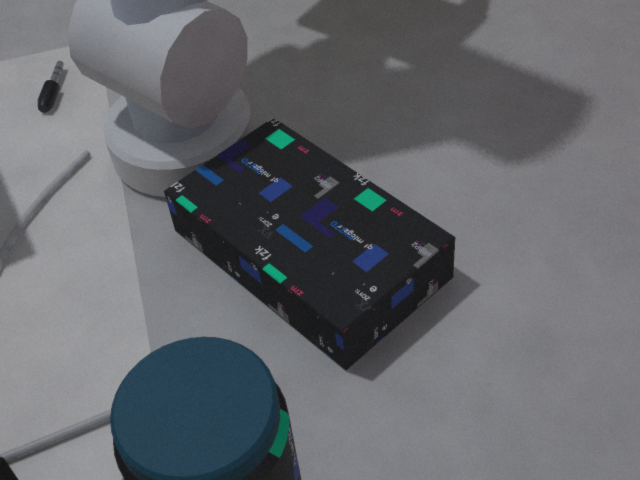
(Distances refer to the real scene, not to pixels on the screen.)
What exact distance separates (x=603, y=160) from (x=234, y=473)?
393 millimetres

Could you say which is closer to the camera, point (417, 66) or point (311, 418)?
point (311, 418)

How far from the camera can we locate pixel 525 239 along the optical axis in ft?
1.996

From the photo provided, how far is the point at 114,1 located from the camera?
0.584m

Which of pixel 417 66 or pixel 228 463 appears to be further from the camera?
pixel 417 66

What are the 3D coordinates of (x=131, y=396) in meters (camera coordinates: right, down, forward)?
(-0.081, 0.068, 0.398)

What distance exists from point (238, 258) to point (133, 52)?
0.146 metres

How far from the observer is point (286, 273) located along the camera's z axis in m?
0.551

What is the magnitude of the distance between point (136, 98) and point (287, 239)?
0.463ft

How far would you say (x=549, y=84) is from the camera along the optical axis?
2.330 ft

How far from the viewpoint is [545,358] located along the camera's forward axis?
0.546 meters

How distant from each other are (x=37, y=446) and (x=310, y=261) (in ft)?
0.625

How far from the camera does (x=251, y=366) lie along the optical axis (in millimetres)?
403

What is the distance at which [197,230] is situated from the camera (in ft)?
1.976

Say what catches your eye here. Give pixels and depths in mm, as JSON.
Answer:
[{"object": "plug", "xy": [50, 89], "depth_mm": 733}]

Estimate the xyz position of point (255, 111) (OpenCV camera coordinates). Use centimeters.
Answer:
(-5.0, -10.0, 71.5)

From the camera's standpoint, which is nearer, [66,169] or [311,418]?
[311,418]

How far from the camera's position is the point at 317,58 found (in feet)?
2.473
